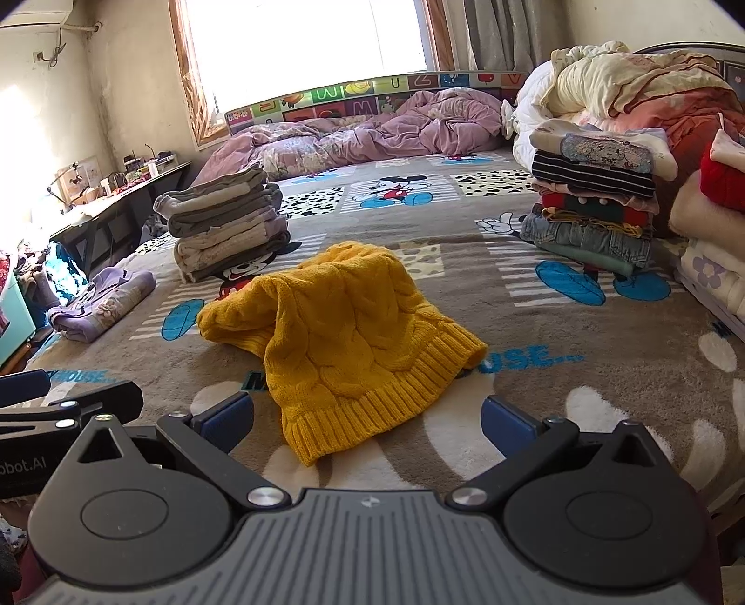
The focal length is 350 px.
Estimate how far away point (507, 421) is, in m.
0.101
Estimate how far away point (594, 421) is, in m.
0.250
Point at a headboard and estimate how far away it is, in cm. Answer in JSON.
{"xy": [378, 95], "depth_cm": 158.0}
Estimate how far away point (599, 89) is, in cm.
51.3
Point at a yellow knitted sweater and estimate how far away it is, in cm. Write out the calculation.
Position in the image: (355, 352)
Endpoints: (289, 270), (406, 419)
Apparent span = sqrt((406 - 289)^2 + (419 - 270)^2) = 189 px
Physical span: about 18.3 cm
Depth = focal length * physical span / apparent span = 350 * 18.3 / 189 = 33.9 cm
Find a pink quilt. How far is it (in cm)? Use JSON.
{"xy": [454, 120], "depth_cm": 136.0}
